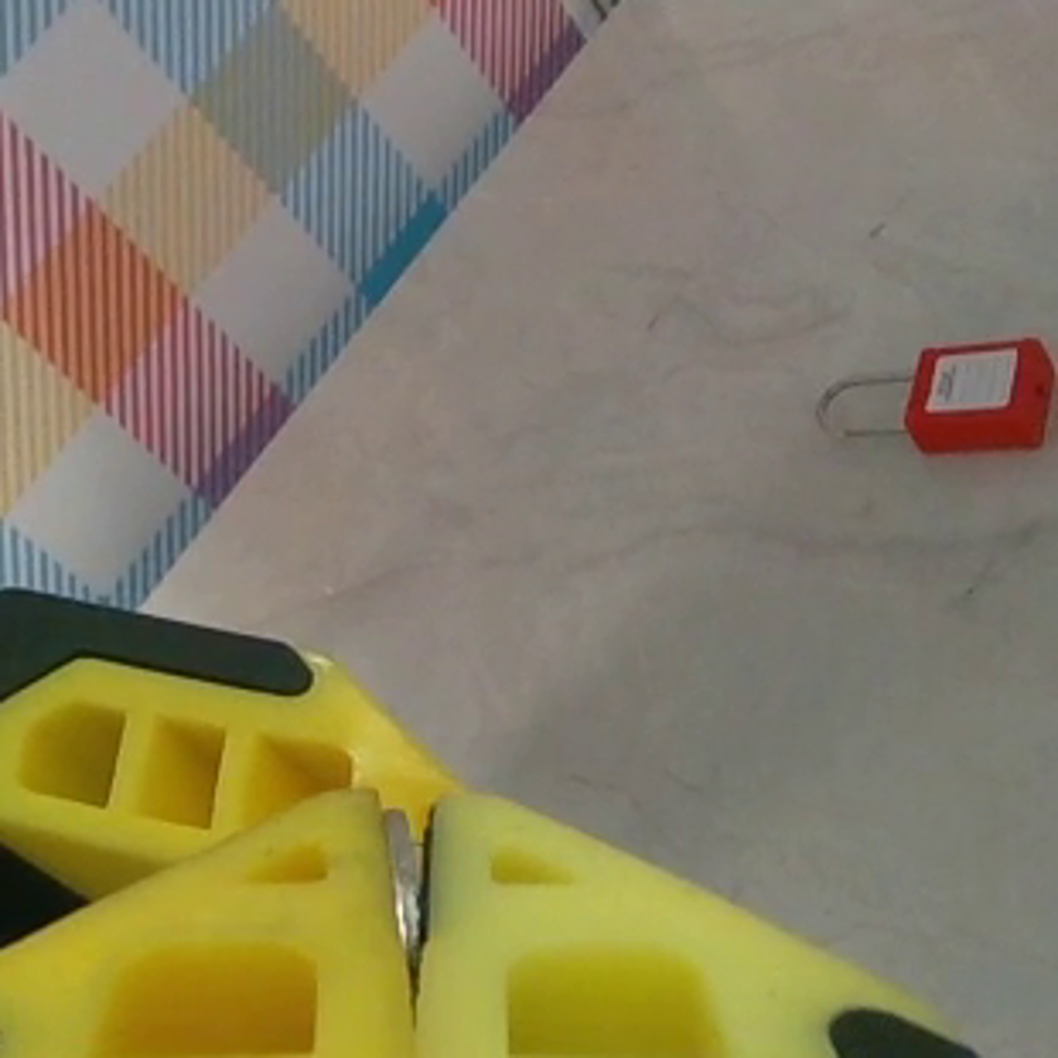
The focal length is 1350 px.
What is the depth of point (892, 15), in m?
0.720
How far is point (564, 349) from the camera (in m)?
0.700
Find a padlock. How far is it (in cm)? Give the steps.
Location: (984, 397)
Edge pixels: (932, 350), (938, 452)
Apparent span = √((938 - 932)² + (452 - 350)²) = 102 px
True span ≈ 4.0 cm
Distance = focal length × true span / apparent span = 1350 × 4.0 / 102 = 52.9 cm
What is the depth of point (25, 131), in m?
0.765
